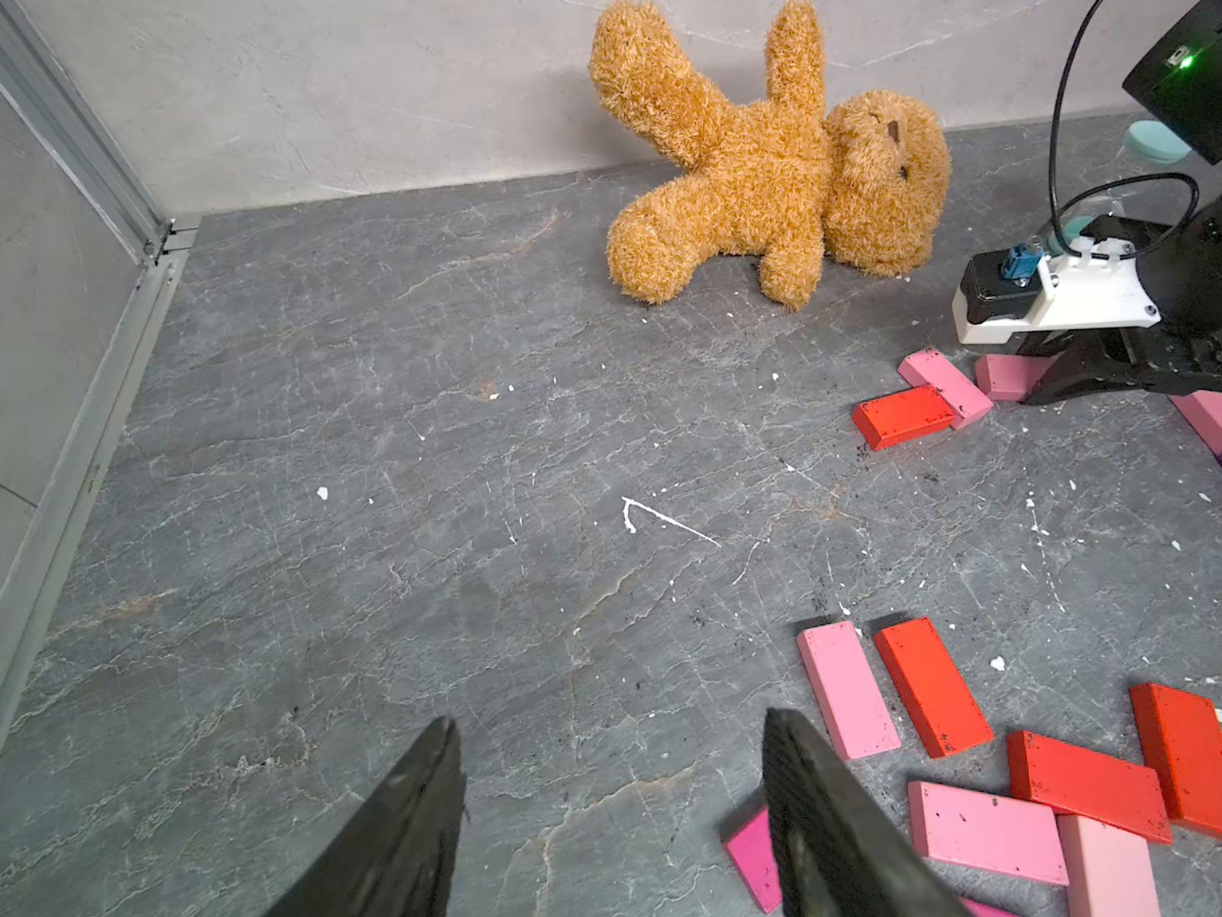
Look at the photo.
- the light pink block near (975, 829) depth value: 23.8 centimeters
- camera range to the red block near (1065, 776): 24.9 centimeters
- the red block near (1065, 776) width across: 2.9 centimeters
